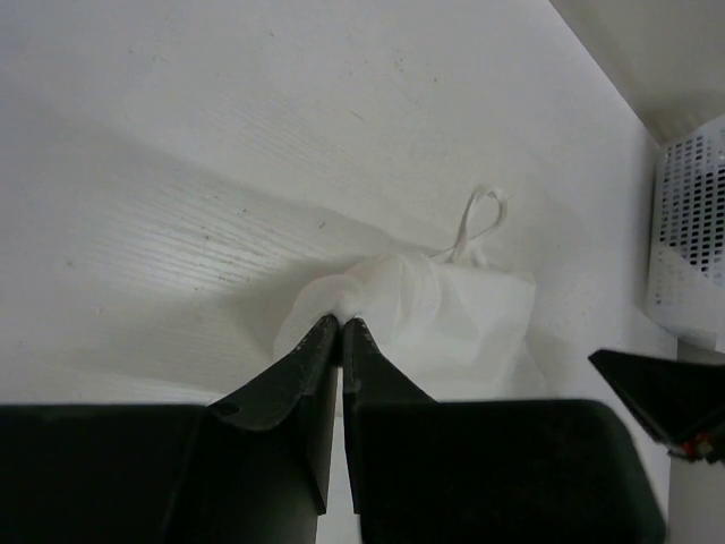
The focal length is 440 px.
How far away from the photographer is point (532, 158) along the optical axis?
1.509ft

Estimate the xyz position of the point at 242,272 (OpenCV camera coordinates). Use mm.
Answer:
(-65, -3, 259)

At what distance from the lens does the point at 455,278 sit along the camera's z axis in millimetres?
356

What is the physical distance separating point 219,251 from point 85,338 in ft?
0.26

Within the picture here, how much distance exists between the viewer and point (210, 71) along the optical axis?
0.822ft

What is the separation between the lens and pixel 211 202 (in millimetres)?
249

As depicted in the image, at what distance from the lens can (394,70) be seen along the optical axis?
341 millimetres

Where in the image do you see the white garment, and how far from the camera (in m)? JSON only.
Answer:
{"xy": [453, 307], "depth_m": 0.350}

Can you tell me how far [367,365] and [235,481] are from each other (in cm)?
5.7

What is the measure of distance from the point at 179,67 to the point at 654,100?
685mm

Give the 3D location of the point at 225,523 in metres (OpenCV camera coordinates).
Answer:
(-0.012, 0.023, 0.041)

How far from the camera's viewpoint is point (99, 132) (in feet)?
0.71

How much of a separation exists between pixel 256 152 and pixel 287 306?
0.315 feet

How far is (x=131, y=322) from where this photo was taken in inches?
8.73

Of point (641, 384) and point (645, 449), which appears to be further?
point (645, 449)

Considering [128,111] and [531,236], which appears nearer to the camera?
[128,111]

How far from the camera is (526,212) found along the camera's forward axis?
44.9cm

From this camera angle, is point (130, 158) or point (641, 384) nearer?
point (130, 158)
